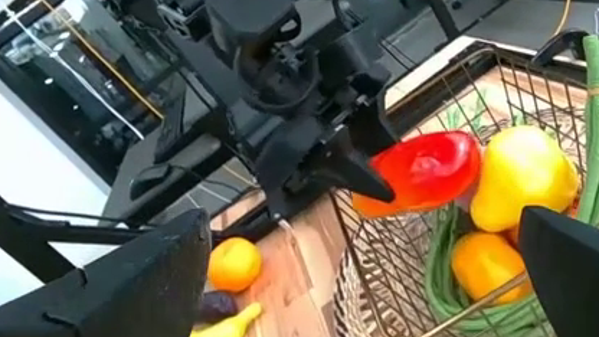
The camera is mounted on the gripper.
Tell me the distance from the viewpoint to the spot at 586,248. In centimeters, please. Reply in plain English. From the lens, the spot at 586,248 is about 8.0 cm away.
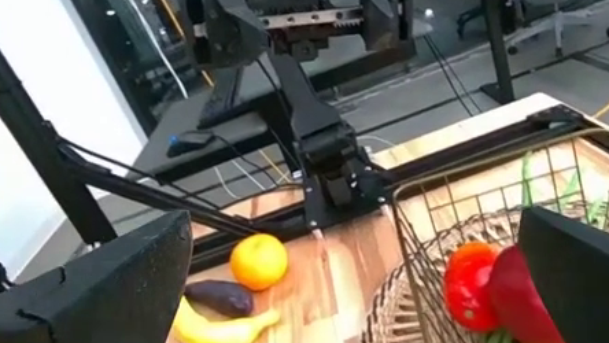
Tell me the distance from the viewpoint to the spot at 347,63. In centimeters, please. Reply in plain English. From the lens, the spot at 347,63 is about 98.3 cm away.
